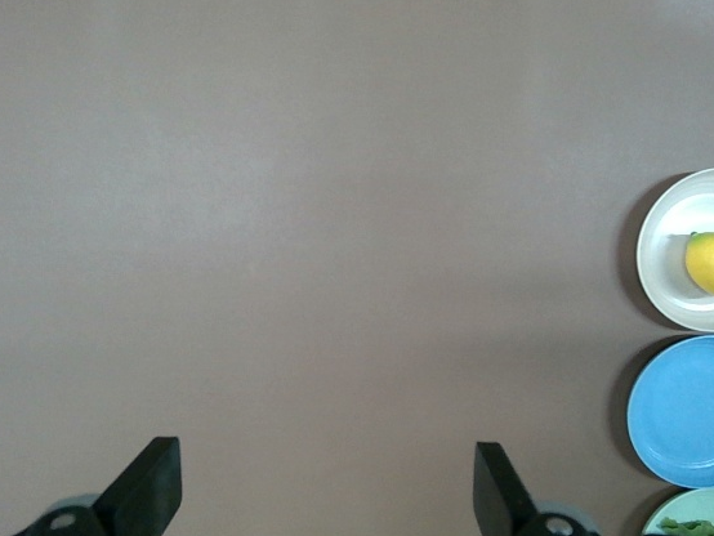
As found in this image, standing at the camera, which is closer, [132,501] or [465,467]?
[132,501]

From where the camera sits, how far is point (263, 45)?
0.603 meters

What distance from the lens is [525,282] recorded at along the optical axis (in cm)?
62.0

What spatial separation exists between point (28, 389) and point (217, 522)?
297 mm

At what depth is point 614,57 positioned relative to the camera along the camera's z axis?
60.1 cm

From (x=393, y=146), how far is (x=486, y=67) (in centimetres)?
14.6

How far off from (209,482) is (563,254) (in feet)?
1.763

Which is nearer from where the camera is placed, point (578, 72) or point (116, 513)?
point (116, 513)

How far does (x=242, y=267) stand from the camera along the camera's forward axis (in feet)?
2.040

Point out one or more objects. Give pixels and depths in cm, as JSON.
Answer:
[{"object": "beige-cream plate", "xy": [705, 201], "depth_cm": 60.4}, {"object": "bare blue plate", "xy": [703, 411], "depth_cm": 62.0}]

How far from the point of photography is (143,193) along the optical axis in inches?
24.26

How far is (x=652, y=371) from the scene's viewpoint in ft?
2.009

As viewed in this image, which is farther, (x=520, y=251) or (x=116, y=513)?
(x=520, y=251)

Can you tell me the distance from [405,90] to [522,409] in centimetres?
42.3

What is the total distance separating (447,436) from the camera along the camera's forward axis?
0.633m

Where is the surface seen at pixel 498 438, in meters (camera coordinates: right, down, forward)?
(0.181, 0.219, 0.633)

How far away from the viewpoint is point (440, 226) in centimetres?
61.6

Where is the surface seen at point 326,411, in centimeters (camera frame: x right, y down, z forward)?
(-3.8, 18.3, 63.3)
